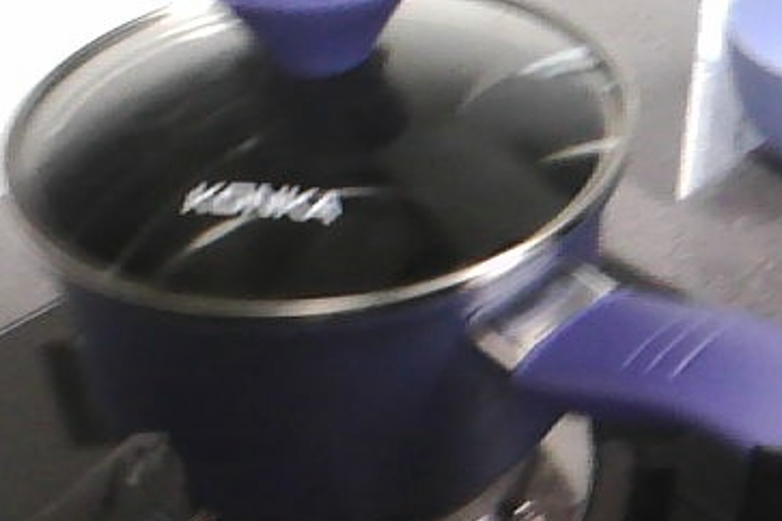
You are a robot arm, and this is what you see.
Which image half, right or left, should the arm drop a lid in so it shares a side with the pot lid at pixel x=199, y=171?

Left

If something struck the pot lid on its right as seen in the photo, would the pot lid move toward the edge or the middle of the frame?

The edge

